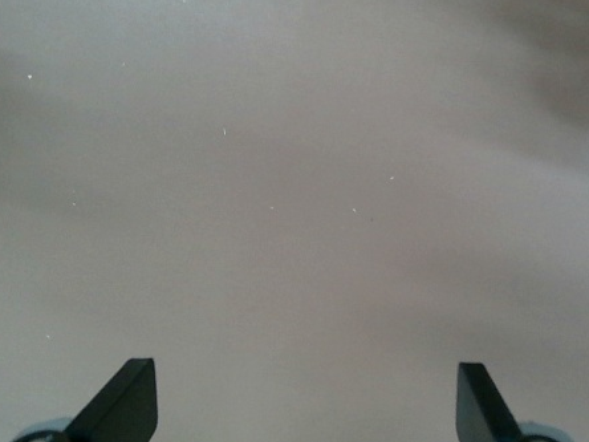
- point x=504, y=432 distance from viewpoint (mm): 113
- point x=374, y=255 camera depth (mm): 592
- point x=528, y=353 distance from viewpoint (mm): 601
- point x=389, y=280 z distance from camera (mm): 598
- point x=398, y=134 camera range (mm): 555
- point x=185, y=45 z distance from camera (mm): 559
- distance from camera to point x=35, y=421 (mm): 696
